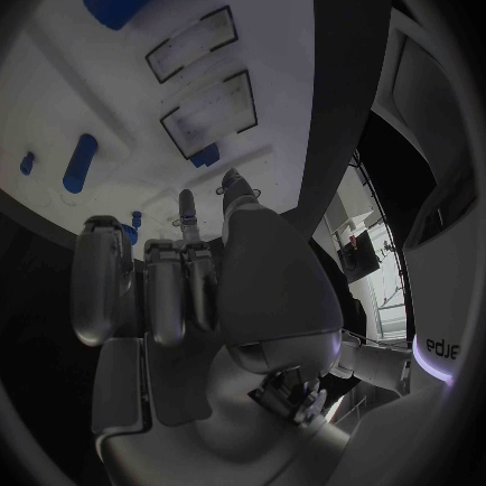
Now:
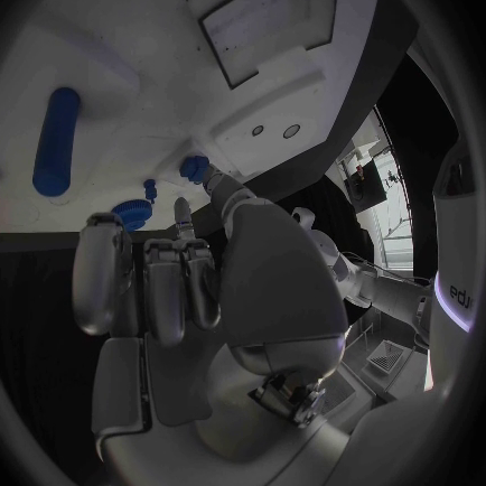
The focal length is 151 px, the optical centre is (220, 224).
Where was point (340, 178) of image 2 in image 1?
[334, 248]
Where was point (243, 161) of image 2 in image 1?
[213, 215]
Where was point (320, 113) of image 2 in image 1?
[281, 180]
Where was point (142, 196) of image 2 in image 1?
[130, 223]
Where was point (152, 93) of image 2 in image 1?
[142, 152]
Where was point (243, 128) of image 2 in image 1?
[207, 187]
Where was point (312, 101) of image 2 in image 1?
[268, 169]
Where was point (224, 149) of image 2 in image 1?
[194, 201]
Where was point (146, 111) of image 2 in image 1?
[137, 162]
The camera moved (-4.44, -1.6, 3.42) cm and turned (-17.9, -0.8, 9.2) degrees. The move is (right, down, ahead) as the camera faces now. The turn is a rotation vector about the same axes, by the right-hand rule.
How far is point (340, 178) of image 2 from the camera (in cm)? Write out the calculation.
Match in image 1: (334, 248)
Lens distortion: too large to triangulate
Depth ≈ 119.8 cm
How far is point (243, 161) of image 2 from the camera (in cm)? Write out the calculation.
Match in image 1: (213, 215)
Lens distortion: too large to triangulate
Depth ≈ 18.6 cm
